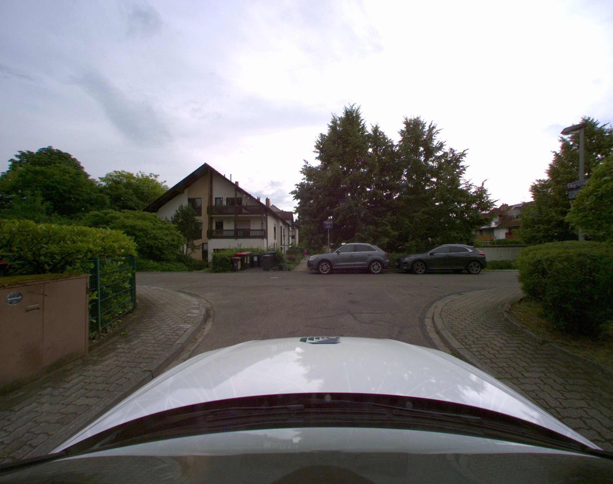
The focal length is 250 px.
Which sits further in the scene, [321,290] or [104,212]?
[104,212]

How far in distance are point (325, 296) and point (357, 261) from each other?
18.7 feet

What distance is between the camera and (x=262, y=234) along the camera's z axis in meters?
28.9

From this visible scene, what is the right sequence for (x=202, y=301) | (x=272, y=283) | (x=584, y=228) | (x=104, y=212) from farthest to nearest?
(x=104, y=212), (x=272, y=283), (x=202, y=301), (x=584, y=228)

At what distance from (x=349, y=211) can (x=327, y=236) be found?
12.1ft

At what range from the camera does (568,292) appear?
11.9ft

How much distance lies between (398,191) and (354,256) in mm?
7148

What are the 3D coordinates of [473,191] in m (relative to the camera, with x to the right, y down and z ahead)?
(10.97, -3.24, 15.63)

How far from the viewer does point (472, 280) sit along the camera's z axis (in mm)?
9558

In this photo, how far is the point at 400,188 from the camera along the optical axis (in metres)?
16.5

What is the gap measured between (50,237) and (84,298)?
44.2 inches

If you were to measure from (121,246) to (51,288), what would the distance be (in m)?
1.65

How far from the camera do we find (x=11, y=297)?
8.22 feet

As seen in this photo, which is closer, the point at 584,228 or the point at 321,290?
the point at 584,228

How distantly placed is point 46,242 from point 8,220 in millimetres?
431

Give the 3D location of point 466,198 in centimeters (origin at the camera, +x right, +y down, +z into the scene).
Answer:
(966, -257, 1439)

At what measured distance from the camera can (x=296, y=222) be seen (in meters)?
73.7

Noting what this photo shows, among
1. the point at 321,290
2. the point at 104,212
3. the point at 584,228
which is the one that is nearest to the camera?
the point at 584,228

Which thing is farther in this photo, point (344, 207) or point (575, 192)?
point (344, 207)

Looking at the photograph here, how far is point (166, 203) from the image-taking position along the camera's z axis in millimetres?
30851

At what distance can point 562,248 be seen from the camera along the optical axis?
147 inches

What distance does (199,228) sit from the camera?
30989 millimetres

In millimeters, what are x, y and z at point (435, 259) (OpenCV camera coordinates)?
(6397, 876, 11864)
